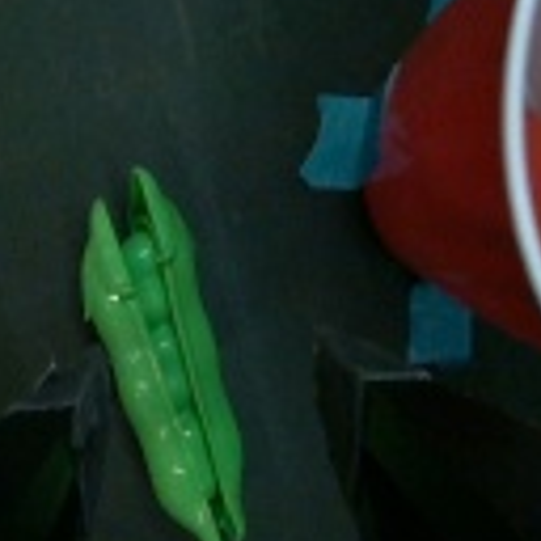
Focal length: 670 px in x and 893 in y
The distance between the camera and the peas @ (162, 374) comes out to 20.0 cm.
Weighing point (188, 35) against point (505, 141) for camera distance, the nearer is point (505, 141).
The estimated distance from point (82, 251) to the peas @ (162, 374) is 4.4 cm.
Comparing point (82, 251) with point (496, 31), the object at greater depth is point (82, 251).
